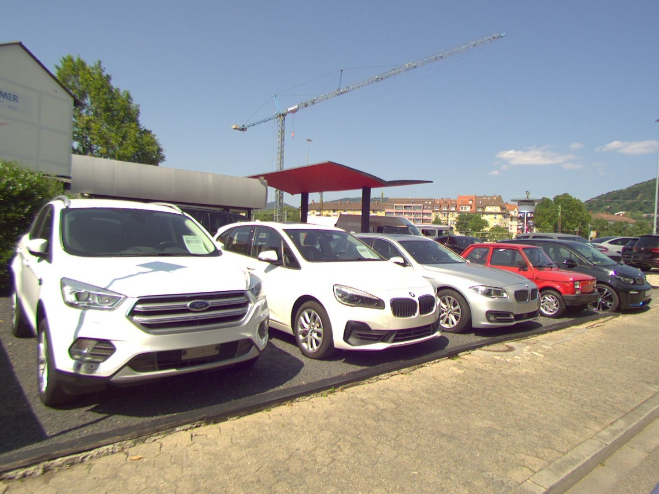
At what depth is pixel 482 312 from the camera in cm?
620

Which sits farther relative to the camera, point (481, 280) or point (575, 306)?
point (575, 306)

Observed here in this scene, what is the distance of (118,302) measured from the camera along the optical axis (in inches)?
125

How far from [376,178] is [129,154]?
30466 mm

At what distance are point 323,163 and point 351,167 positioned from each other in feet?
4.14

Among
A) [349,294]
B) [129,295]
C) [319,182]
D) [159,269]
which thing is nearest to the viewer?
[129,295]

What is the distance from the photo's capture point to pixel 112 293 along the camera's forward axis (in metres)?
3.20

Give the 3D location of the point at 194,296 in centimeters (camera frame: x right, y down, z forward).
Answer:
(-104, 37, 338)

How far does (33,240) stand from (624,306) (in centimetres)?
1114

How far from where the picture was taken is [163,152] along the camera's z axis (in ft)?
157

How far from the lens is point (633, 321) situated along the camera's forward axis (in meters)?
8.22

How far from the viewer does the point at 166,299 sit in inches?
128

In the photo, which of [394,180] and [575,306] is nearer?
[575,306]

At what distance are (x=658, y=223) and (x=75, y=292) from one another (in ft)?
125

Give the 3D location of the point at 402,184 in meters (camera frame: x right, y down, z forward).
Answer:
(4.07, -3.34, 24.27)

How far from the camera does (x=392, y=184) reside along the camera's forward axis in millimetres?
24062

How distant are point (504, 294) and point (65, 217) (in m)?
5.55

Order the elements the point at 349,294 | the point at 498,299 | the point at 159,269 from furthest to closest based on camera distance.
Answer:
the point at 498,299 → the point at 349,294 → the point at 159,269

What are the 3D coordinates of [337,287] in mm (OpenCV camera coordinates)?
(92, 428, 4827)

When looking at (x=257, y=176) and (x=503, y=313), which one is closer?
(x=503, y=313)

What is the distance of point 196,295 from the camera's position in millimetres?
3384

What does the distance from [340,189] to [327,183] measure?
38.4 inches

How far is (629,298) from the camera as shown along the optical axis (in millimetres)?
9534
